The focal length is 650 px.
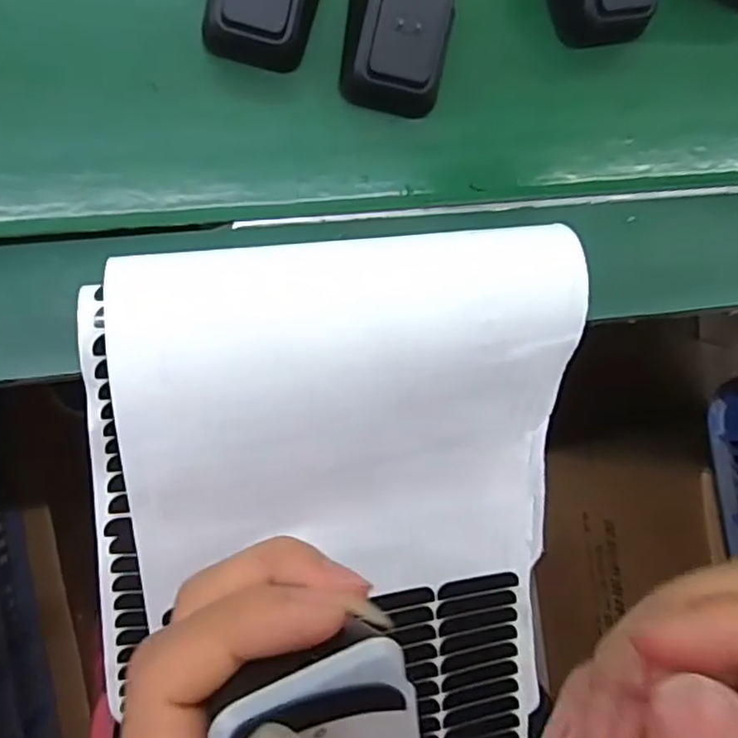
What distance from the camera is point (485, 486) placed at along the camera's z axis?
0.28 metres

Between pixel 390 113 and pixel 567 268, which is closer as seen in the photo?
pixel 567 268

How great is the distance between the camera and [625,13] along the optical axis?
28.4 cm

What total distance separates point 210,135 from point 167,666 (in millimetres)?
204

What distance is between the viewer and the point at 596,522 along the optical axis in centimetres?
86.0

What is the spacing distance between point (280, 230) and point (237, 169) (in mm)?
30

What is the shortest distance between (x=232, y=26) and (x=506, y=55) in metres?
0.12

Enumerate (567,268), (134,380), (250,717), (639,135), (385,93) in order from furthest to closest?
(639,135) > (385,93) > (567,268) > (134,380) > (250,717)

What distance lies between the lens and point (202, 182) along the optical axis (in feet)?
0.85

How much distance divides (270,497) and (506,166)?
0.17m

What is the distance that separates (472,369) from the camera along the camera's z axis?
240 millimetres

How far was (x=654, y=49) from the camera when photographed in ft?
1.00

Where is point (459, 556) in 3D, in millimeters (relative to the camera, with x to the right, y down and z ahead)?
(38, 81, 287)

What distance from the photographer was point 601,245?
297mm

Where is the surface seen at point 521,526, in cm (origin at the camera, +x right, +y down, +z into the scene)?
(6.6, 6.9, 29.2)

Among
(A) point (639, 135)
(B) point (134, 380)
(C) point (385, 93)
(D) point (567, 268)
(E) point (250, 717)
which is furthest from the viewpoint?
(A) point (639, 135)

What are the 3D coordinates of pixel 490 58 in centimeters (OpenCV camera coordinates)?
(5.3, -13.8, 29.0)

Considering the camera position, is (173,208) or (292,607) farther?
(173,208)

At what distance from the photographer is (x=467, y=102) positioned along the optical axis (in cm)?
28.5

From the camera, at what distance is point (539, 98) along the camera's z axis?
293 mm

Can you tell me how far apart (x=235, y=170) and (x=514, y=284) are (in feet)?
0.40

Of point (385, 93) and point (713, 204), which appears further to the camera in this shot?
point (713, 204)

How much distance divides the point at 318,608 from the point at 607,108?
0.852ft
